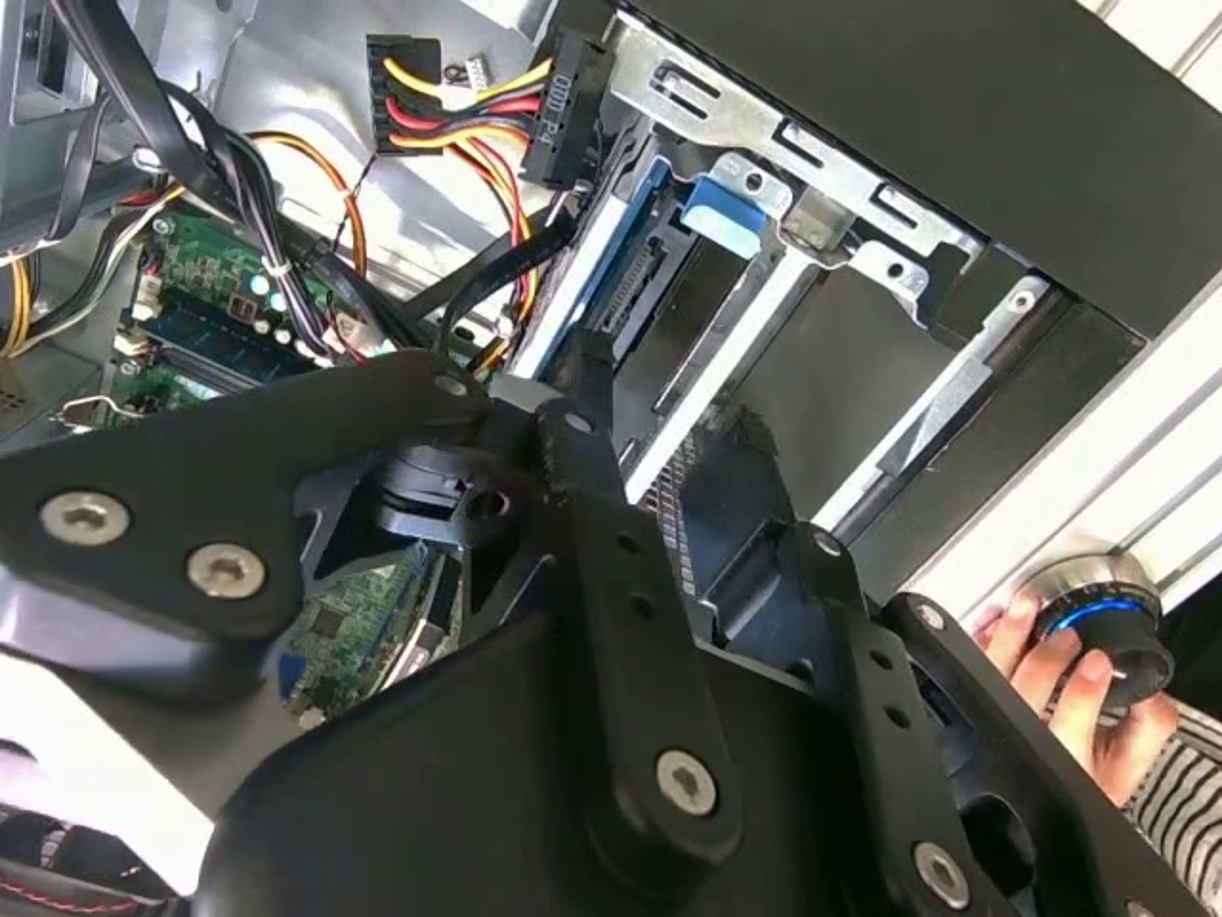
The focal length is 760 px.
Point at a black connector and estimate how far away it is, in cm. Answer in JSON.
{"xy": [566, 125], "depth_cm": 12.4}
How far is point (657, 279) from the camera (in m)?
0.17
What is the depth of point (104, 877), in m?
0.31
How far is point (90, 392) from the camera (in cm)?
34.1
